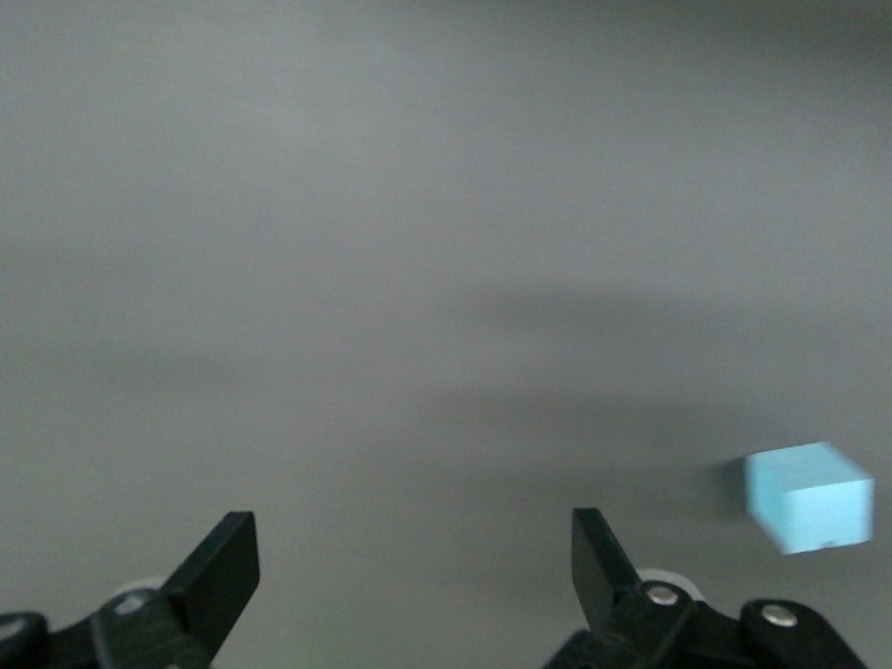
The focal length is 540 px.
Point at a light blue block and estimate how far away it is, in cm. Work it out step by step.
Position in the image: (810, 495)
Edge pixels: (802, 445), (818, 548)
Apparent size = √((818 - 802)² + (548 - 445)²) = 104 px
Real size ≈ 8.2 cm
Depth = focal length · real size / apparent size = 540 · 8.2 / 104 = 42.6 cm
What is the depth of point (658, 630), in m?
0.10
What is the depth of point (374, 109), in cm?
39.4
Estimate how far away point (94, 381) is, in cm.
46.3
